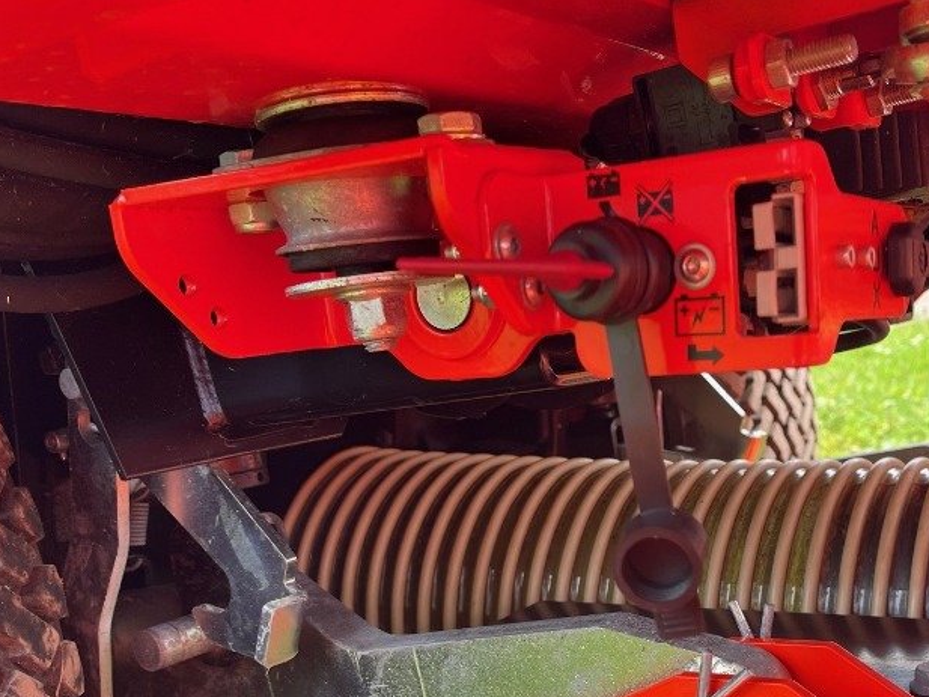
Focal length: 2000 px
Query: Check the length of the red painted metal bracket near x=529, y=213. Use a full sentence.
Result: In the real world, the longest dimension of the red painted metal bracket near x=529, y=213 is about 30.0 centimetres.
Query: Camera-to-red painted metal bracket near x=529, y=213 range? Use a full sentence.
Result: Along the camera's viewing axis, the red painted metal bracket near x=529, y=213 is 79.3 centimetres out.
